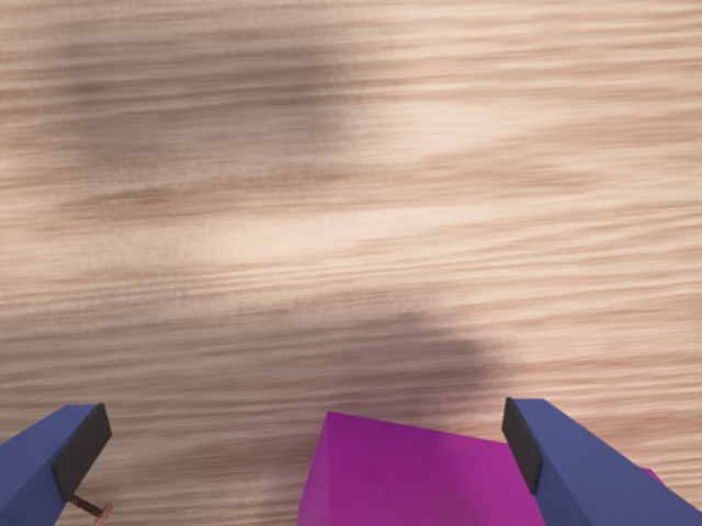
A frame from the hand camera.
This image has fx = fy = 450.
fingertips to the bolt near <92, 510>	10.1cm
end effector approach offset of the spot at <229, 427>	3.3cm
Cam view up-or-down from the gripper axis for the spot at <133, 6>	up
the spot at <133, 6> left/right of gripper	left
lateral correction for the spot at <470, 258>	right
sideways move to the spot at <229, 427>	left by 2.9cm
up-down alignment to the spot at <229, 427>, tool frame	down by 3.4cm
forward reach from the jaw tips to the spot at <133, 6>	3.8cm
